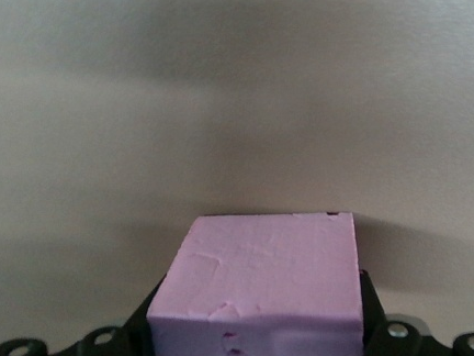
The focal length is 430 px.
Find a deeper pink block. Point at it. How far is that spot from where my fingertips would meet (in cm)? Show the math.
Where the fingertips would meet: at (266, 286), depth ≈ 16.4 cm
Deeper pink block: at (256, 306), depth ≈ 11.9 cm
Ahead = object depth - fingertip depth = 11.9 - 16.4 = -4.5 cm
Right of the fingertips ≈ 0.0 cm
Down from the fingertips ≈ -1.1 cm
Distance = √(ahead² + right² + down²) = √((-4.5)² + 0.0² + (-1.1)²) = 4.6 cm
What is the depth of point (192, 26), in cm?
15.1
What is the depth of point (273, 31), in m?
0.15
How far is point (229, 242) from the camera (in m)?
0.15
